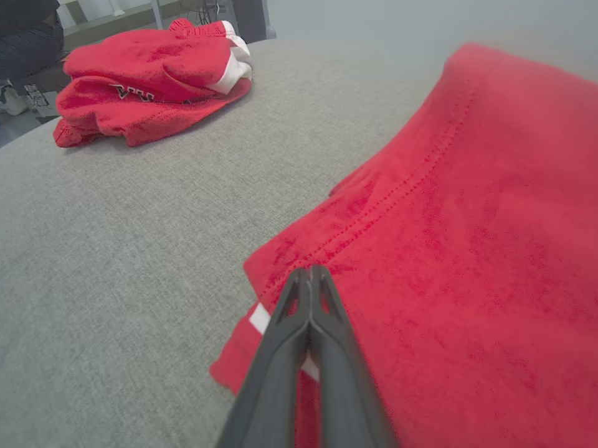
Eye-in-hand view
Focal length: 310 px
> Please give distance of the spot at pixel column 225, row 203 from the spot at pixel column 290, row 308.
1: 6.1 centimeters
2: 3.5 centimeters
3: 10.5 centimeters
3
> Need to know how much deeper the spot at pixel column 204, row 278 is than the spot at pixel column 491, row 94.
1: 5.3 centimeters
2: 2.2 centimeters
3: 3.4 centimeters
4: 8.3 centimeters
3
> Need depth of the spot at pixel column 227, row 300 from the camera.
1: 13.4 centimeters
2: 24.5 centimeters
1
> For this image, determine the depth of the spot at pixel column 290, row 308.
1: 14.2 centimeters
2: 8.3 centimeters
2
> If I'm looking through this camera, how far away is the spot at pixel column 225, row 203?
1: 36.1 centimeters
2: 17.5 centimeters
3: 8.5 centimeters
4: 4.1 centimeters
2
